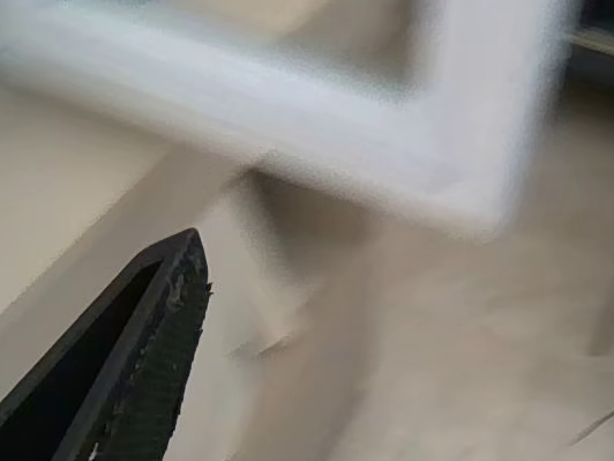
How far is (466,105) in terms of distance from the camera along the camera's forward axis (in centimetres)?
42.5

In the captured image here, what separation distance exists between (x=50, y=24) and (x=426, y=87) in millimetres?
260

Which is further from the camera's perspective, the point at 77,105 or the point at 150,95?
the point at 77,105

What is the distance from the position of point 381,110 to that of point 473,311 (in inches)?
47.55

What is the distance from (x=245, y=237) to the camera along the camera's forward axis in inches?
36.43

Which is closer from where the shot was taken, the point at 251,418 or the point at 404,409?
the point at 251,418

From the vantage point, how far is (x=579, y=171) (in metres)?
1.896

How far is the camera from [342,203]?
113.3 cm

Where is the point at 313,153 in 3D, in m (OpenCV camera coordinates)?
(0.006, -0.049, 0.493)

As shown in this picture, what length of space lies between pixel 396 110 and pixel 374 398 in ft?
3.547

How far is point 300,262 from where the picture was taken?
45.20 inches

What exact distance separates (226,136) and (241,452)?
1.784ft

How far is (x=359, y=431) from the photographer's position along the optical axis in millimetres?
1412

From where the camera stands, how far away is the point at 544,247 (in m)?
1.724

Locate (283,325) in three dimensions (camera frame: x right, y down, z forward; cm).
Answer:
(-2.8, 12.5, 101.9)

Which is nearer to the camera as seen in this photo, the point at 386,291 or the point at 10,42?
the point at 10,42

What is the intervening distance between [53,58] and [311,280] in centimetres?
63.3

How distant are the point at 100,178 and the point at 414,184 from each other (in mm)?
213

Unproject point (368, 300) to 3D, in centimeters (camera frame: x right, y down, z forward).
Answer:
(10.7, 11.7, 127.6)

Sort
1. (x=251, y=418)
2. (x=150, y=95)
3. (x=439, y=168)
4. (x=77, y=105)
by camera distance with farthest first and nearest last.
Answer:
(x=251, y=418), (x=77, y=105), (x=150, y=95), (x=439, y=168)

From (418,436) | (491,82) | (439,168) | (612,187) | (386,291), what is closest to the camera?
(491,82)

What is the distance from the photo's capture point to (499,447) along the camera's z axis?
1.394 m

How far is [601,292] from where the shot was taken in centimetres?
163.9
